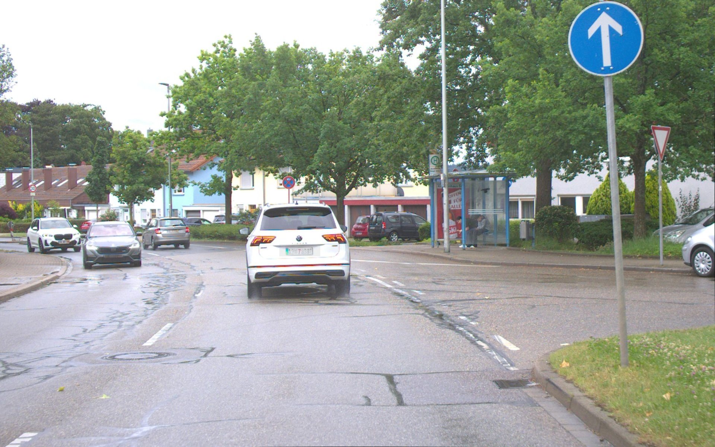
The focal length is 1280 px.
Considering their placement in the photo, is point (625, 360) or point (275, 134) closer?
point (625, 360)

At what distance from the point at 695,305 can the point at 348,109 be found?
120 ft

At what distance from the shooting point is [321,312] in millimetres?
19063

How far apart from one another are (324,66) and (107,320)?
38.1 m

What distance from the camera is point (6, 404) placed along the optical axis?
33.4ft

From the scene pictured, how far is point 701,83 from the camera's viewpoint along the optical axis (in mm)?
35318

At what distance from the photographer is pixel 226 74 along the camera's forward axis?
6574 centimetres

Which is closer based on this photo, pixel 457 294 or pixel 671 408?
pixel 671 408

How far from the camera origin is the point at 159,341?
15.3 m

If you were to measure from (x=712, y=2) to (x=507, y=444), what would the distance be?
92.1 feet

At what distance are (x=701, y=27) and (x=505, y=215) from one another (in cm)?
1165

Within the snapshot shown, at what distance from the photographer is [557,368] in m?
11.0

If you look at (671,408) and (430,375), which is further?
(430,375)

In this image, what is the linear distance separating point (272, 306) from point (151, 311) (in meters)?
1.94

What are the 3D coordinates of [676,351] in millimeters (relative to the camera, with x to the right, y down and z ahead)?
(2841, 1168, 11286)

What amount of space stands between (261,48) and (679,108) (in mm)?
40763

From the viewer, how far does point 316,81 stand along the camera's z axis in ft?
204

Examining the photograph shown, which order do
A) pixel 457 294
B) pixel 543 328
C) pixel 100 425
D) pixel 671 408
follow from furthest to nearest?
pixel 457 294, pixel 543 328, pixel 100 425, pixel 671 408

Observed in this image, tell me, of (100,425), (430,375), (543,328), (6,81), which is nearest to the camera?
(100,425)

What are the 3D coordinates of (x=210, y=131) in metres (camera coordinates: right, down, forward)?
(-8.20, -4.92, 72.12)

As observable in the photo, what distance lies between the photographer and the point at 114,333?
648 inches

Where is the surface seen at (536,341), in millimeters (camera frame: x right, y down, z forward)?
(1993, 1337, 14020)

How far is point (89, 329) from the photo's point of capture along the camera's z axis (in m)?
17.2
